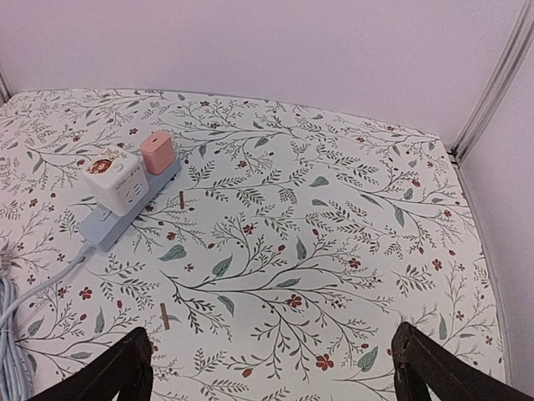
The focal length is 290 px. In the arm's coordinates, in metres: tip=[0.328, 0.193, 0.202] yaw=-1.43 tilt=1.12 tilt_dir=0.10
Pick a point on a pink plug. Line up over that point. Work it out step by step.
Pink plug: pixel (156, 148)
Where the gripper would land: (255, 376)
Offset right in the image ≈ -0.130 m
Offset up in the image ≈ 0.244 m
Image right, in the arm's axes = (cos(yaw), sin(yaw)) = (cos(-1.43), sin(-1.43)) = (0.140, -0.990)
Image up, in the arm's axes = (-sin(yaw), cos(yaw)) = (0.990, 0.140)
Move = offset right × image right + offset up × image up = -0.130 × (0.140, -0.990) + 0.244 × (0.990, 0.140) = (0.223, 0.163) m
Goal = tip + move = (0.328, 0.193) + (0.223, 0.163) = (0.551, 0.356) m
Length of the move = √(0.223² + 0.163²) = 0.276 m
Lined up to begin with (within 0.02 m)? 0.276 ≥ 0.02, so no
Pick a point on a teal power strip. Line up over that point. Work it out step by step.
Teal power strip: pixel (103, 227)
Where the gripper would land: (255, 376)
Offset right in the image ≈ -0.187 m
Offset up in the image ≈ 0.149 m
Image right, in the arm's axes = (cos(yaw), sin(yaw)) = (cos(-1.43), sin(-1.43)) = (0.140, -0.990)
Image up, in the arm's axes = (-sin(yaw), cos(yaw)) = (0.990, 0.140)
Move = offset right × image right + offset up × image up = -0.187 × (0.140, -0.990) + 0.149 × (0.990, 0.140) = (0.121, 0.206) m
Goal = tip + move = (0.328, 0.193) + (0.121, 0.206) = (0.449, 0.399) m
Length of the move = √(0.121² + 0.206²) = 0.239 m
Lined up to begin with (within 0.02 m)? 0.239 ≥ 0.02, so no
